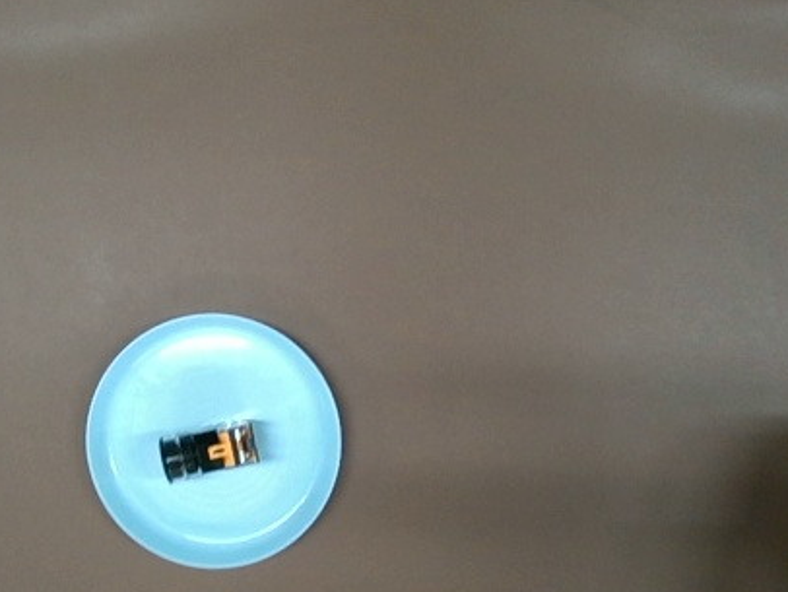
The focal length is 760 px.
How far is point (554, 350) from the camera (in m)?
0.543
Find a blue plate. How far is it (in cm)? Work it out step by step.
Location: (197, 371)
Edges: (86, 441), (340, 441)
Apparent size = 340 − 86 = 254 px
Real size ≈ 18.5 cm
Depth = focal length × real size ÷ apparent size = 760 × 18.5 ÷ 254 = 55.4 cm
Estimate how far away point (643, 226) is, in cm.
53.3
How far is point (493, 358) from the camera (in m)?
0.546
